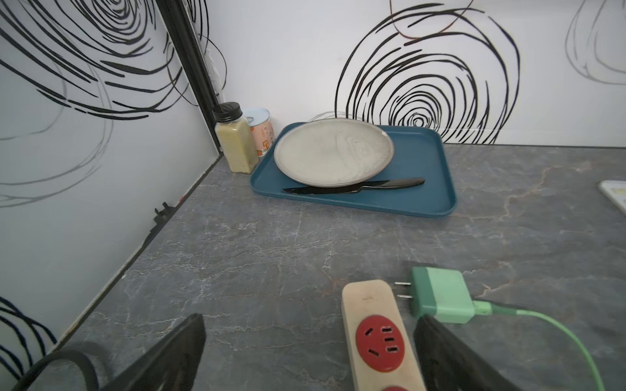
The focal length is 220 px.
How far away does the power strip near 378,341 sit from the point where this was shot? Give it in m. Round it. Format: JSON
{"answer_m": 0.17}
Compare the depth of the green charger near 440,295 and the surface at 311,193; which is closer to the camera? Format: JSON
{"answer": "green charger near 440,295"}
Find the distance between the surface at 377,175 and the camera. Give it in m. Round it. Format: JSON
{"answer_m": 0.35}
